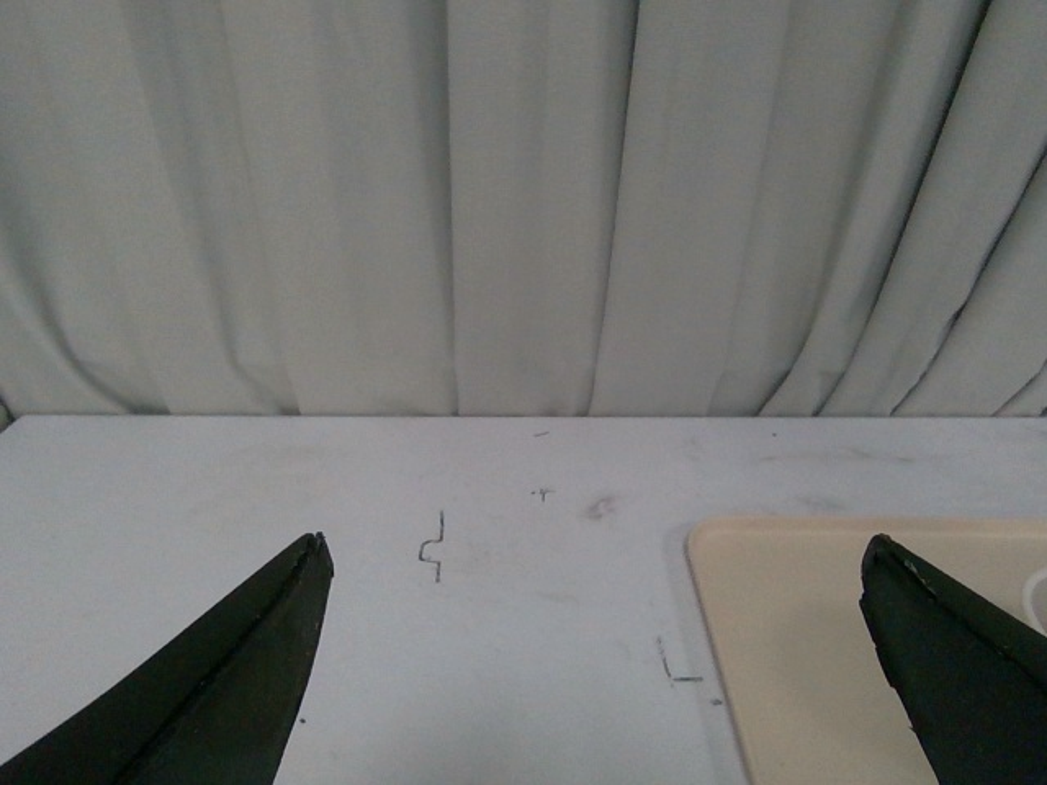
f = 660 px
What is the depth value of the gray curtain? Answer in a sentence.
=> As far as I can tell, the gray curtain is 46.1 centimeters from the camera.
